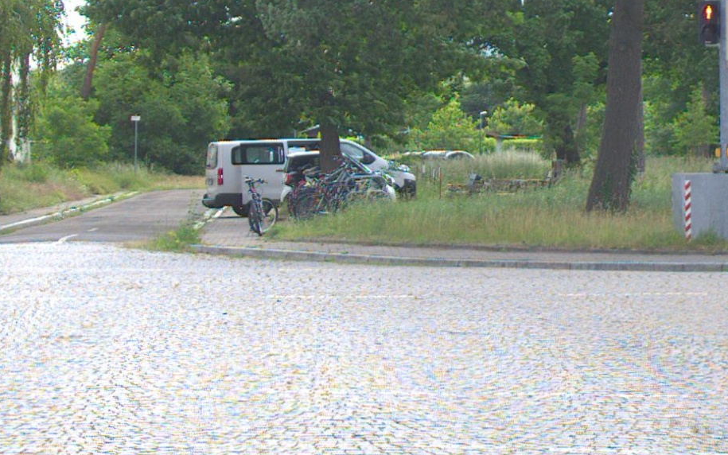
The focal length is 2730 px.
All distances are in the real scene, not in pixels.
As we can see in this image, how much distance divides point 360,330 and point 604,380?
5.04 meters

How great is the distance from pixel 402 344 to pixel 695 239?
1671 cm

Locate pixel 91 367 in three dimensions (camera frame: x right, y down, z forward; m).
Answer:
(-1.91, 0.97, 19.06)

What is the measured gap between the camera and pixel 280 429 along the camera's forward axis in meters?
14.9

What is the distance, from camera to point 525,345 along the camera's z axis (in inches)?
828

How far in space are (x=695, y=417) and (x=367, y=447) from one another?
8.55ft

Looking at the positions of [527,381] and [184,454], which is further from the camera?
[527,381]

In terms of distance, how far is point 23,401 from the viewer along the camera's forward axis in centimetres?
1660

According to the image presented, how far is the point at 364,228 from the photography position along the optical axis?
4370 cm

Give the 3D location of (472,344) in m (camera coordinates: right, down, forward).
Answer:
(0.84, 0.90, 21.13)

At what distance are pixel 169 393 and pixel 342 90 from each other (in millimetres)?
40339

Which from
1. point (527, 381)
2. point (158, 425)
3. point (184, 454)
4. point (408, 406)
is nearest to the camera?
point (184, 454)

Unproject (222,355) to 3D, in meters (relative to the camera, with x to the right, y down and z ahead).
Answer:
(-1.03, 0.93, 19.92)

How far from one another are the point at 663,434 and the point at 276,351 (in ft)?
19.6

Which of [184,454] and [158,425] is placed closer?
[184,454]

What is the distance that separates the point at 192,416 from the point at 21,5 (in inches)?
2083

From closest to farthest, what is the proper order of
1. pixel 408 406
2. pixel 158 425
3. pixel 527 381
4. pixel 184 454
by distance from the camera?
pixel 184 454 < pixel 158 425 < pixel 408 406 < pixel 527 381

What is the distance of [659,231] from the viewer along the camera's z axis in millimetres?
38209

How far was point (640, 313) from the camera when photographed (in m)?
25.1

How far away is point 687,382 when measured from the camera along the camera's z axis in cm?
1799

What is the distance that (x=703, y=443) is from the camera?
1451cm

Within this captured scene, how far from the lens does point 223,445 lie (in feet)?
46.3
